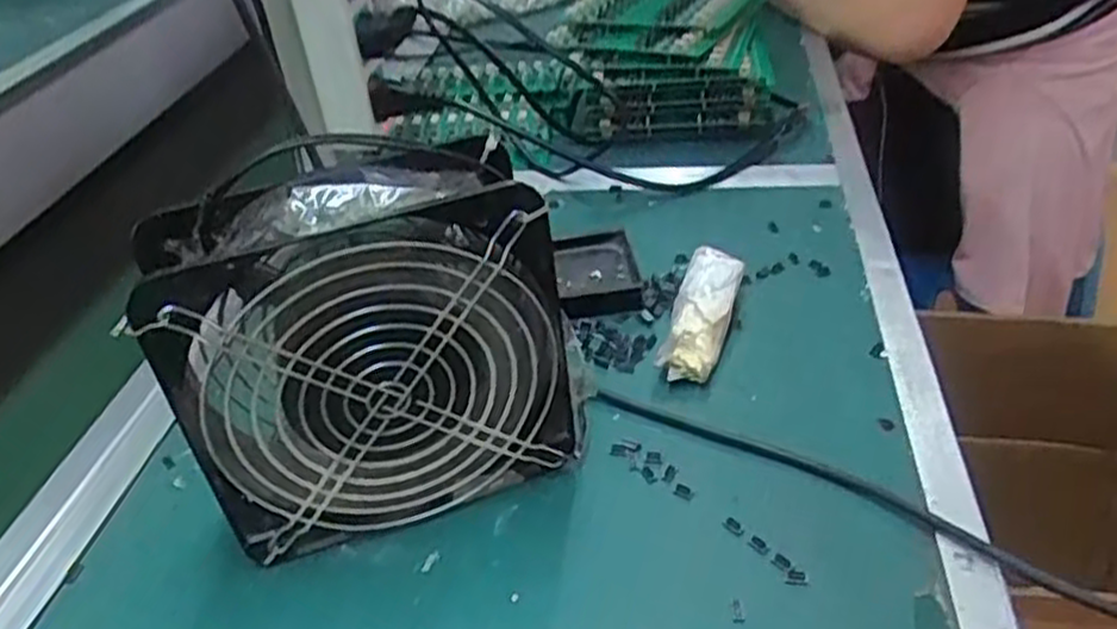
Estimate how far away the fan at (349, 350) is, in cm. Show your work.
Endpoints: (168, 402), (555, 250)
True size ≈ 17.3 cm
Size in pixels = √((555 - 168)² + (402 - 250)²) = 416 px
Focal length ≈ 860 px
Distance = focal length · true size / size in pixels = 860 · 17.3 / 416 = 35.8 cm
